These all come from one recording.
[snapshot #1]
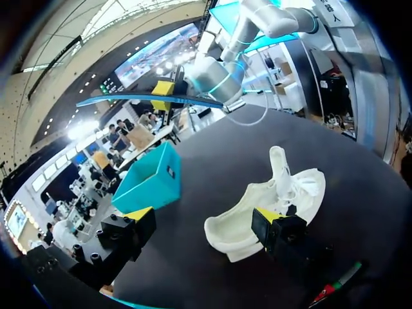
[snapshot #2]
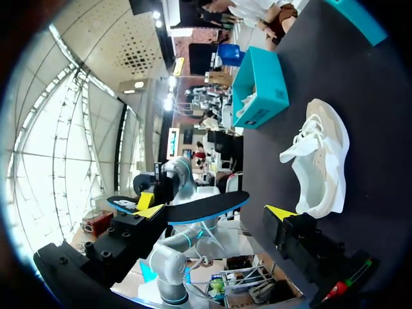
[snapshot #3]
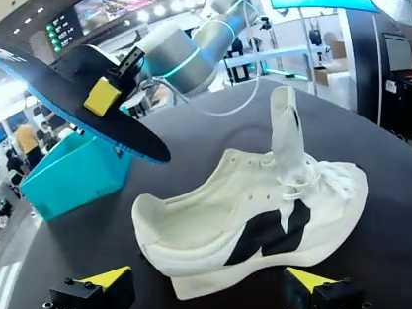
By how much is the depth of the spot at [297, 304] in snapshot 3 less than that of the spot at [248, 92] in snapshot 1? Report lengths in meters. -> 4.471 meters
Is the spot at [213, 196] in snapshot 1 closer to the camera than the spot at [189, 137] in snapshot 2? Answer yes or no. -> yes
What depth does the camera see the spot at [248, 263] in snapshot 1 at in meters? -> 0.210 meters
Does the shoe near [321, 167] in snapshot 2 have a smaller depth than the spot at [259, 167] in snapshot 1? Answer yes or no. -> yes
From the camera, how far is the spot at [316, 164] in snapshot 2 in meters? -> 0.198 meters
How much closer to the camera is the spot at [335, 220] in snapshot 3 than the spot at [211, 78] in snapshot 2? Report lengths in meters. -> 4.589 meters
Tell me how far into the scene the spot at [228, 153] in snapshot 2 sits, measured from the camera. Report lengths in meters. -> 1.882 meters
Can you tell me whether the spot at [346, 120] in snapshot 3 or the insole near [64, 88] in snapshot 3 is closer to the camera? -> the insole near [64, 88] in snapshot 3
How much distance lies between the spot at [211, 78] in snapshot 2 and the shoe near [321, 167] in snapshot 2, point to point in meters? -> 5.597 meters
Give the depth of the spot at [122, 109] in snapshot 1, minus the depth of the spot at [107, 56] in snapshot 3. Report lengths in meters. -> 5.414 meters
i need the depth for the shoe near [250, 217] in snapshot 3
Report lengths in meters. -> 0.165 meters
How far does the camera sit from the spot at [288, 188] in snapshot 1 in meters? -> 0.188 meters
